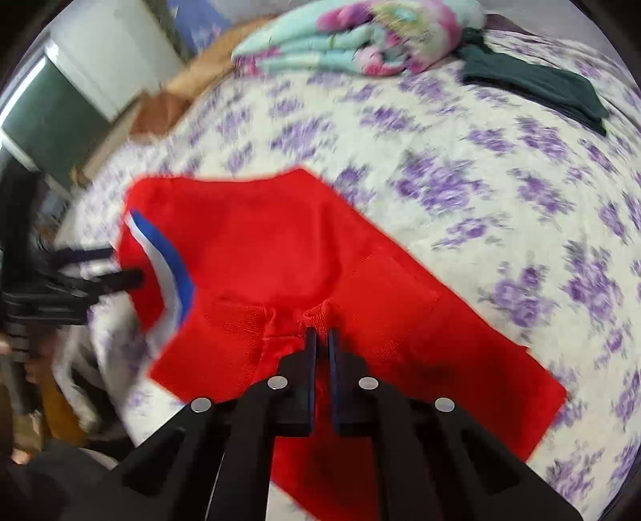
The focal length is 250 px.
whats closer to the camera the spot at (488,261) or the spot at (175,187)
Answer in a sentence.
When the spot at (488,261) and the spot at (175,187) are compared by distance to the camera, the closer is the spot at (488,261).
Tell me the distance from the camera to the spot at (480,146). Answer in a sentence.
The distance between the lens and the spot at (480,146) is 172 mm.
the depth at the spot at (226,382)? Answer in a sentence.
In camera coordinates, the spot at (226,382) has a depth of 141 mm.
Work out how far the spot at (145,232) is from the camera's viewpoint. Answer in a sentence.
From the viewpoint of this photo, the spot at (145,232) is 234 mm away.
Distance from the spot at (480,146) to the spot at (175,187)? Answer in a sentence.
The spot at (175,187) and the spot at (480,146) are 324 mm apart.
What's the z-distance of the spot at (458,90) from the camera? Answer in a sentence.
Seen from the camera, the spot at (458,90) lies at a depth of 209 mm.
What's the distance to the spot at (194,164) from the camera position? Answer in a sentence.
Relative to the camera, the spot at (194,164) sits at a depth of 301 mm.
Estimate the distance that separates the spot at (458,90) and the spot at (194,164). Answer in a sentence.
From the spot at (458,90) to the spot at (194,164) it is 373 mm.
